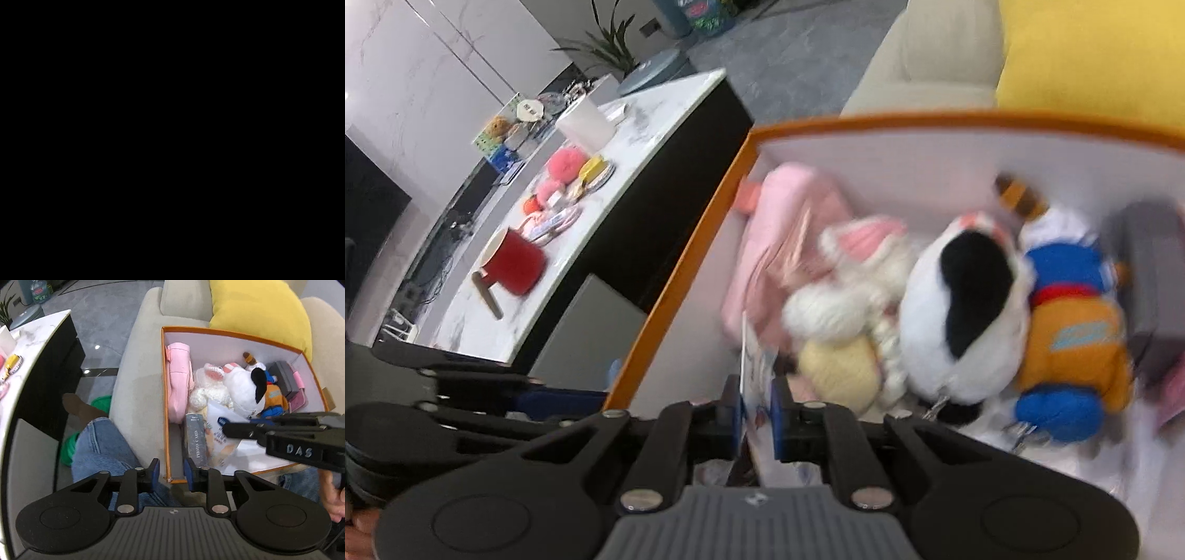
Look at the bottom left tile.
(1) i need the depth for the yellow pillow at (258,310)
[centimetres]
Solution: It's roughly 32.0 centimeters from the lens.
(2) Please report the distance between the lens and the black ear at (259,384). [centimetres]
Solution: 20.5 centimeters or so.
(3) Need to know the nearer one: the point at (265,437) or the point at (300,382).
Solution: The point at (265,437).
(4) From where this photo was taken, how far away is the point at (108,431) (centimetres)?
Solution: Its depth is about 28.9 centimeters.
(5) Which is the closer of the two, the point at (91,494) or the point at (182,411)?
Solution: The point at (91,494).
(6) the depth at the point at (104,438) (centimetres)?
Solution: 26.5 centimeters, roughly.
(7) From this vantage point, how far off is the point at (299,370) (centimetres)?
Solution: 24.1 centimeters, roughly.
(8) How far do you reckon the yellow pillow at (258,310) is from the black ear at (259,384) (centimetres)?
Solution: Looks like 31.3 centimeters.
